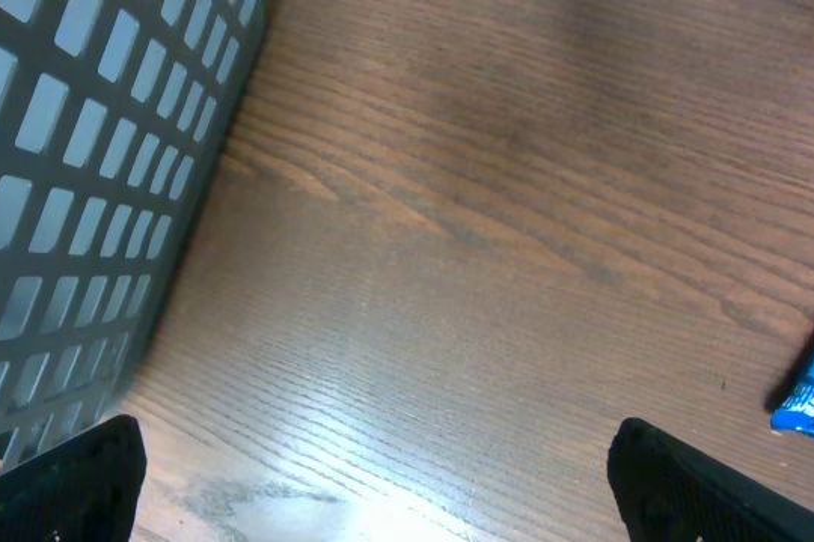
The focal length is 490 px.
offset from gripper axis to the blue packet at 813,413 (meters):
right: 0.24 / down: 0.11
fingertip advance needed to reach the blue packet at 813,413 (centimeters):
13
